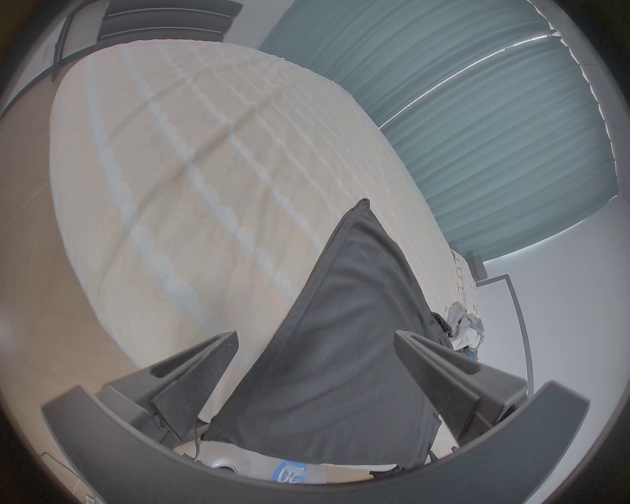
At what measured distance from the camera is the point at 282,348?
14.6 cm

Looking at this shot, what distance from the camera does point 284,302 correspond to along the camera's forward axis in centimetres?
16.7

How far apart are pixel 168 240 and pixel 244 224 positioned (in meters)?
0.074

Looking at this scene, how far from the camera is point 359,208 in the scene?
310 mm

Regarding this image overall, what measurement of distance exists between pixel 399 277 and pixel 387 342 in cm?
13.2

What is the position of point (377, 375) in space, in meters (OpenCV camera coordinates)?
(0.094, 0.183, 0.210)

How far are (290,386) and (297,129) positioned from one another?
0.395 meters

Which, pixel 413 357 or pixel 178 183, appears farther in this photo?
pixel 178 183

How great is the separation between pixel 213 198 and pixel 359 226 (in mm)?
230

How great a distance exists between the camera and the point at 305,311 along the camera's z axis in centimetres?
17.6

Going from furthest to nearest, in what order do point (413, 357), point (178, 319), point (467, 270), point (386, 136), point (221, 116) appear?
point (386, 136) → point (467, 270) → point (221, 116) → point (178, 319) → point (413, 357)

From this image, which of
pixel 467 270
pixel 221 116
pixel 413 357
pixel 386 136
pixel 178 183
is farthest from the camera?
pixel 386 136

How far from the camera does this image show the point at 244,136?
0.645ft

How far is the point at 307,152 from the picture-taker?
279mm

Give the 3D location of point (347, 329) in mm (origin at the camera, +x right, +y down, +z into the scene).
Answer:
(42, 99, 203)

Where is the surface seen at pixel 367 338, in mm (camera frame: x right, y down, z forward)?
(75, 122, 220)

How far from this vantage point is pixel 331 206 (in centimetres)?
26.9

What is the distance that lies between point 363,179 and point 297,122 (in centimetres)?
20.2

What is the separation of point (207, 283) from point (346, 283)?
16.8 cm

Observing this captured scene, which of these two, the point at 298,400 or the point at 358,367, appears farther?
the point at 358,367

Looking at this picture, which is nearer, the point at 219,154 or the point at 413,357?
the point at 413,357

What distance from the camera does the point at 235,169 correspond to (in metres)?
0.176

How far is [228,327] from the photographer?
0.127m
